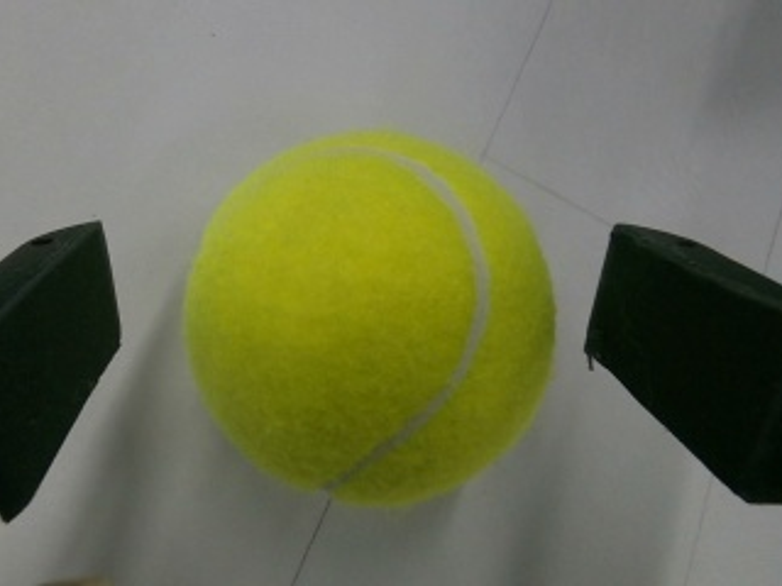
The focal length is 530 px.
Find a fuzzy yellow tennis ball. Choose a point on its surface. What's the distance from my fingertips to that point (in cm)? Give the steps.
Where the fingertips would meet: at (343, 270), depth ≈ 10.8 cm
Fuzzy yellow tennis ball: at (370, 318), depth ≈ 7.0 cm
Forward = object depth - fingertip depth = 7.0 - 10.8 = -3.8 cm
Right of the fingertips ≈ 0.2 cm
Down from the fingertips ≈ 0.8 cm
Straight-line distance = √(forward² + right² + down²) = √((-3.8)² + 0.2² + 0.8²) = 3.9 cm
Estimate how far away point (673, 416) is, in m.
0.08
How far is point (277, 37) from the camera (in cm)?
15.2
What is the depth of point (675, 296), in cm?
7.6
